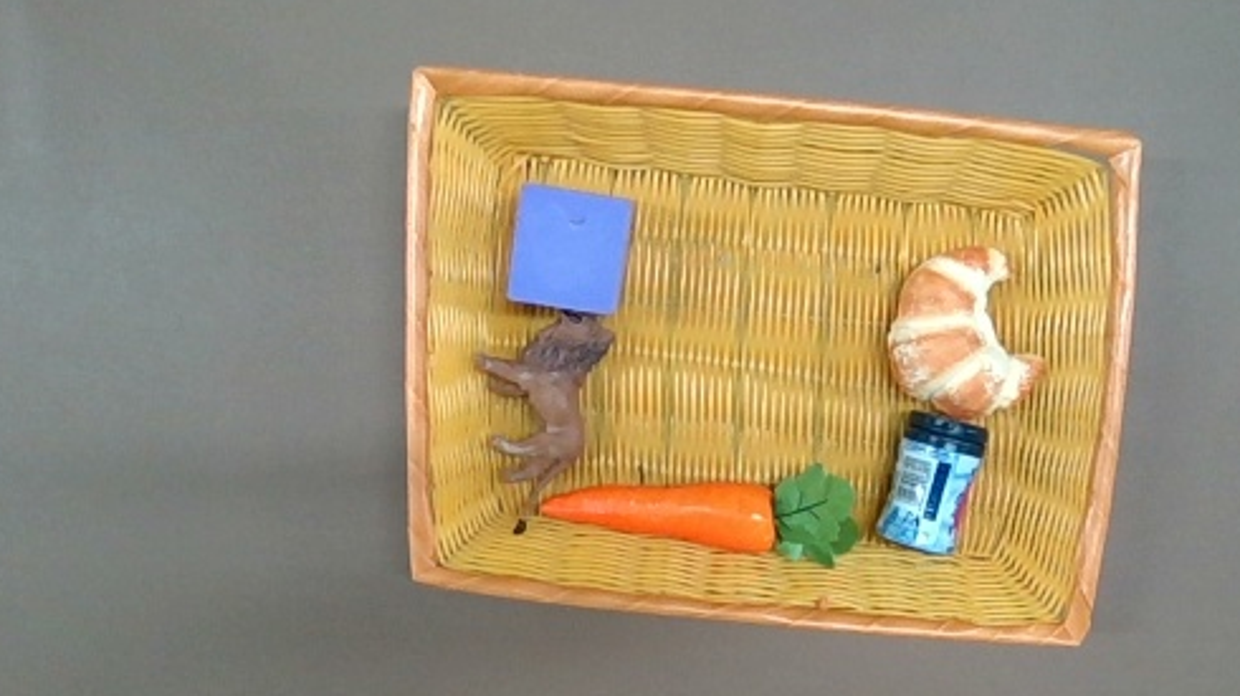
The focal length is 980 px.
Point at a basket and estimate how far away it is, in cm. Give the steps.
Location: (788, 208)
Edges: (409, 329), (1123, 390)
Span in pixels = √((1123 - 409)² + (390 - 329)²) = 717 px
Actual span ≈ 39.2 cm
Distance from the camera = focal length · actual span / span in pixels = 980 · 39.2 / 717 = 53.6 cm
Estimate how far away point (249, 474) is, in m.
0.610
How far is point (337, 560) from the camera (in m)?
0.618
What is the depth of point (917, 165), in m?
0.544
